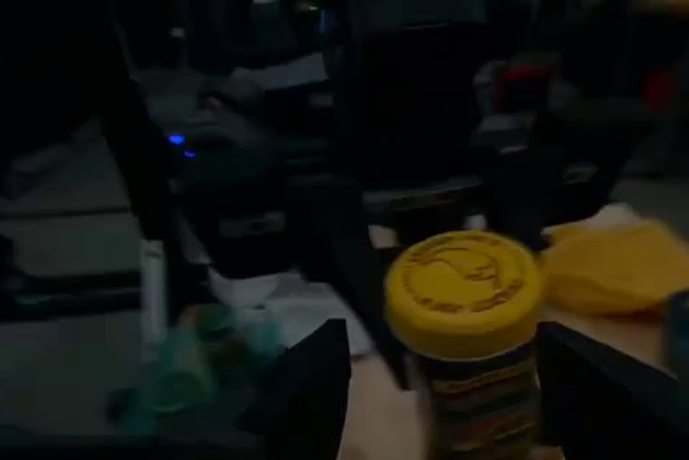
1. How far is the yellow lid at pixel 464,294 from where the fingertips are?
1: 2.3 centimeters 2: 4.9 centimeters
1
